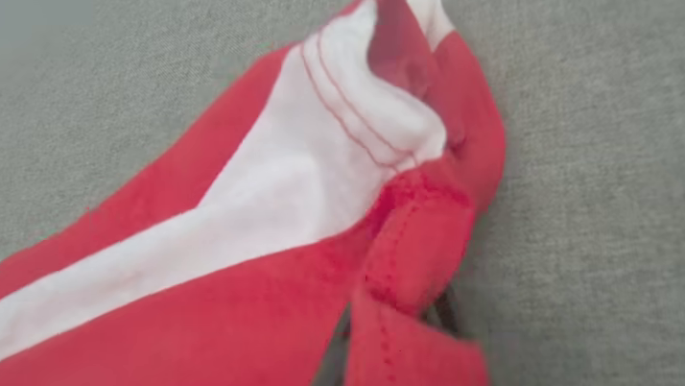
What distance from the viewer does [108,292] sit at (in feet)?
0.460

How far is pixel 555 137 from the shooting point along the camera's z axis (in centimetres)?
9.8

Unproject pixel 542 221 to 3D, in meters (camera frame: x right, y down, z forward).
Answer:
(0.041, 0.006, 0.093)

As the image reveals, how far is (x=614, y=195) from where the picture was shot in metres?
0.087

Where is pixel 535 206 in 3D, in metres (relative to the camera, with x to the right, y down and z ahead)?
(0.040, 0.003, 0.095)

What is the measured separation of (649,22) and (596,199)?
0.041m

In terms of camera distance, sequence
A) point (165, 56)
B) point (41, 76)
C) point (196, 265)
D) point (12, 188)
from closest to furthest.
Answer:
point (196, 265), point (165, 56), point (12, 188), point (41, 76)

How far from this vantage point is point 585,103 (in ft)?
0.317

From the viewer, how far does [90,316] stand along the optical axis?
0.473 feet

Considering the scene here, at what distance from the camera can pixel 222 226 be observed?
124mm

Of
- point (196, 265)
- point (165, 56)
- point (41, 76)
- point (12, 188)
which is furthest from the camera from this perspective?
point (41, 76)

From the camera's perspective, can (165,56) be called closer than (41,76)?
Yes

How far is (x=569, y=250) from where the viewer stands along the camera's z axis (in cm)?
8.8

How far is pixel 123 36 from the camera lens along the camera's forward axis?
23.2cm

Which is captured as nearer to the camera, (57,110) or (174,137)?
(174,137)

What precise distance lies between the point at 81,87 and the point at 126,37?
0.104 ft

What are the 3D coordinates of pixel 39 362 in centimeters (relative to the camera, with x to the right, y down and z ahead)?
(-9.1, 5.1, 14.9)

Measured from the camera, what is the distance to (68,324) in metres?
0.147

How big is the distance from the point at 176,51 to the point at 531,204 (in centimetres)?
15.6

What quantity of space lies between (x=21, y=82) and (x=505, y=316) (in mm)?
298

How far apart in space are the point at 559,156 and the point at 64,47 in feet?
0.871

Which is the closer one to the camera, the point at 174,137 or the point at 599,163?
the point at 599,163

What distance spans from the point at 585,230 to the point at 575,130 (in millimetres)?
23
